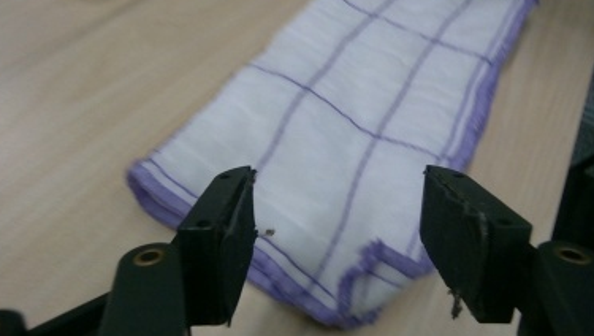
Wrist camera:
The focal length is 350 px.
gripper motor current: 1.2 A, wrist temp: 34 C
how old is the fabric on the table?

Can't tell from the photo

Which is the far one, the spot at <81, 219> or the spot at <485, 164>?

The spot at <485, 164> is further away.

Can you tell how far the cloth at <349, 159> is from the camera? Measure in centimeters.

Roughly 17.5 cm.

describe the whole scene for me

A white cloth with purple lines and a purple edge lies on a light wood-look surface, with one corner folded over. Two black gripper fingers are open on either side of its near end. A dark area shows past the surface at the right edge.

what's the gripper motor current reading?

The gripper motor current is 1.2 A.

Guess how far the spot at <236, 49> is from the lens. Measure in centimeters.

It's roughly 21.9 cm from the lens.

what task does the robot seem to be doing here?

Probably picking up or folding a cloth

